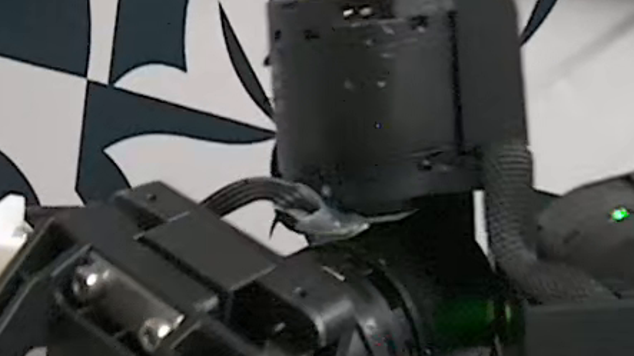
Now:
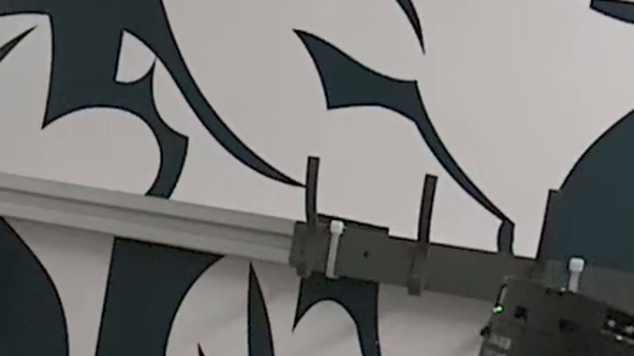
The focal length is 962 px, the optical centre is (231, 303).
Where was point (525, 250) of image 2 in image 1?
out of view
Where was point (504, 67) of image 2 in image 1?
out of view
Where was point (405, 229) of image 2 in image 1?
out of view
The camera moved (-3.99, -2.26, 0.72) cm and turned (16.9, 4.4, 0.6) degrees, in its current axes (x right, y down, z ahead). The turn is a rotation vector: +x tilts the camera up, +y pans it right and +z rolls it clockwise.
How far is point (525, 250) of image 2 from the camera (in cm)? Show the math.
Same point in image 1: out of view, so can't triangulate
Estimated depth ≈ 66.1 cm
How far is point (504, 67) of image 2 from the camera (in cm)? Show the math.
Same point in image 1: out of view, so can't triangulate
Estimated depth ≈ 66.9 cm
